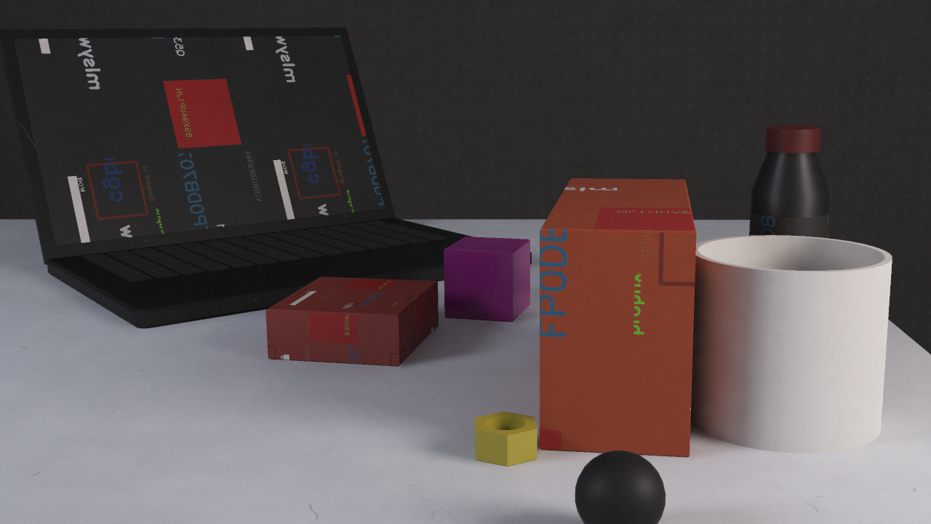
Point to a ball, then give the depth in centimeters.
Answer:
(620,490), 36.7 centimeters

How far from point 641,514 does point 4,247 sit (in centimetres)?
74.4

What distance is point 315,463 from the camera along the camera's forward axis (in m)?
0.46

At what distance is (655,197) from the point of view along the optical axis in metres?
0.53

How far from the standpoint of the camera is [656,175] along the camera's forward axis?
113.90 inches

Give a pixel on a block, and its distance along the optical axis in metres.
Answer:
(486, 279), 0.676 metres

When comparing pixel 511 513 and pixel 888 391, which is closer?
pixel 511 513

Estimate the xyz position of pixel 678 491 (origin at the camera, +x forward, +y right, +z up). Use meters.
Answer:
(0.423, 0.082, -0.089)

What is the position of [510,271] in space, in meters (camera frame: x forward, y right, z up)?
(0.671, 0.028, -0.006)

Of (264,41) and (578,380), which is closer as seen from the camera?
(578,380)

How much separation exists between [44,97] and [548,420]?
1.898ft

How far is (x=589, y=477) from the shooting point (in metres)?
0.37

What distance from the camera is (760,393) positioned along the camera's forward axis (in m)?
0.46

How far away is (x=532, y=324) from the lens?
671 millimetres

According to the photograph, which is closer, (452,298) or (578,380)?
(578,380)

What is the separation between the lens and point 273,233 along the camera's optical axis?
0.92 meters

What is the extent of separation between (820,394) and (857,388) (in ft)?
0.06

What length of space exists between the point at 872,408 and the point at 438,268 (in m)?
0.38

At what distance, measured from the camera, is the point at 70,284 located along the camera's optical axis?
0.78 m
